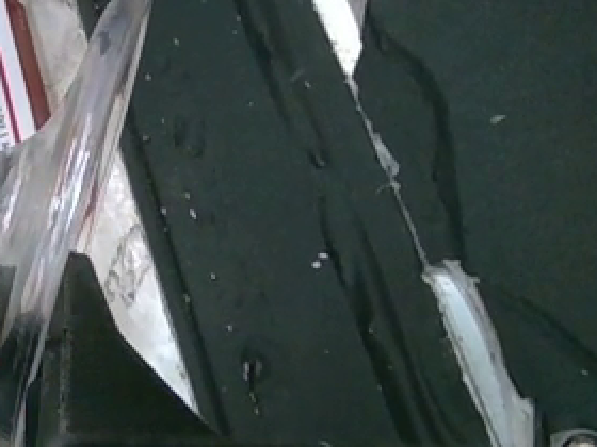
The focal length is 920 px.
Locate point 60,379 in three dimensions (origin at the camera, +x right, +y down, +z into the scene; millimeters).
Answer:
(-24, 16, 90)

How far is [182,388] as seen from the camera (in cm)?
24.0

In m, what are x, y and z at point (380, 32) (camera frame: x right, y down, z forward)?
(0.020, -0.050, 0.251)

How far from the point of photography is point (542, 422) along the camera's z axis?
22.3 centimetres

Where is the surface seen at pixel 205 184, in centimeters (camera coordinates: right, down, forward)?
(-2.6, -1.1, 25.2)

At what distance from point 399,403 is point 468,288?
0.031 meters

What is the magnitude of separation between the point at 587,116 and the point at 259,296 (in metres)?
0.089

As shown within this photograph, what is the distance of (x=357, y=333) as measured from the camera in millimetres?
236

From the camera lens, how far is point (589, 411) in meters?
0.223

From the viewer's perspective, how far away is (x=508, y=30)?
245mm

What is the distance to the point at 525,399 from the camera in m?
0.225

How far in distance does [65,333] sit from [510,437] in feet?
0.469

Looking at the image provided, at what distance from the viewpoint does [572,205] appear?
0.233 metres

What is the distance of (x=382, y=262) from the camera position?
0.239 metres

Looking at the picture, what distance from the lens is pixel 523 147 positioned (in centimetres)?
23.8
